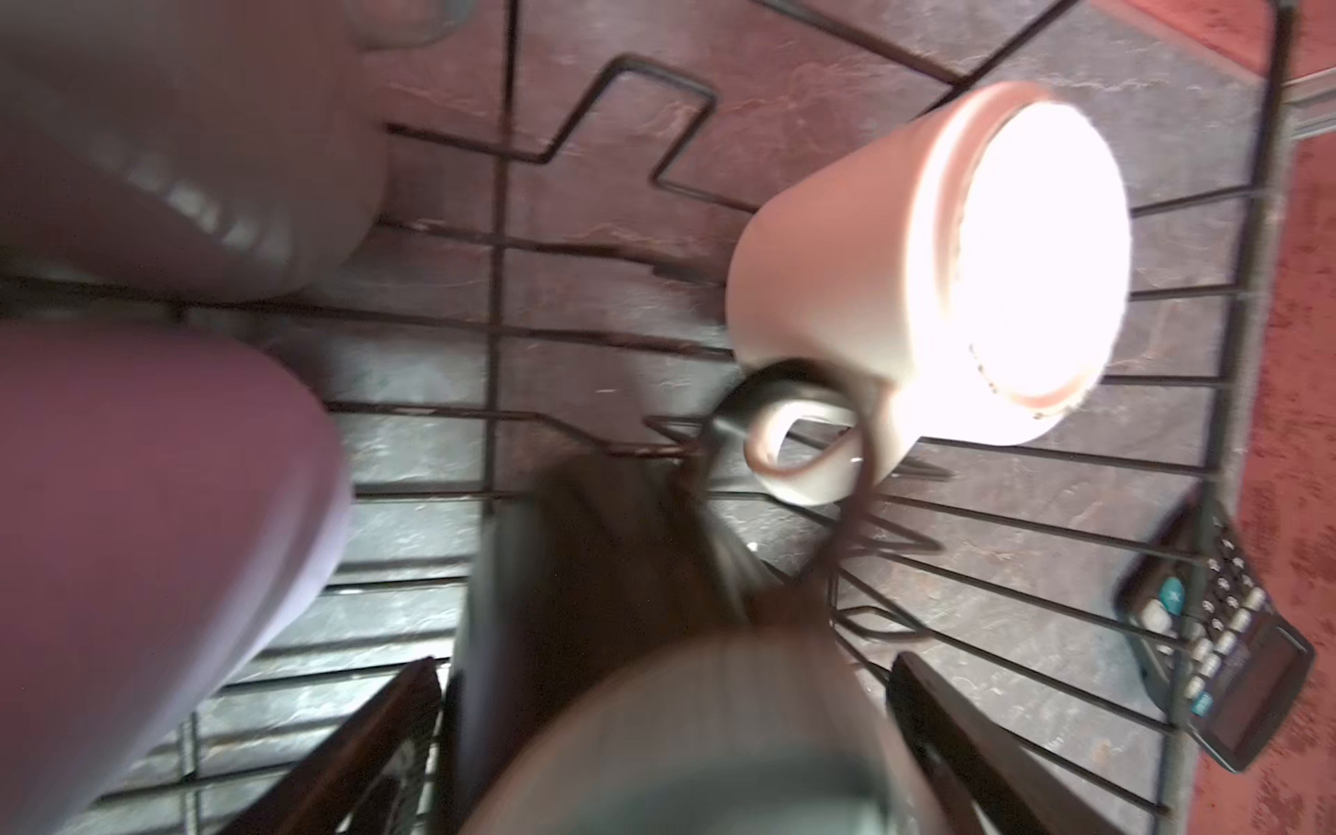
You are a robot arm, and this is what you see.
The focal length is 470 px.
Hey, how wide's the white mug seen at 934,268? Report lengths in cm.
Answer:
~7.2 centimeters.
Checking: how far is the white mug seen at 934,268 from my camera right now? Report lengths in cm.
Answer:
~10.0 centimeters.
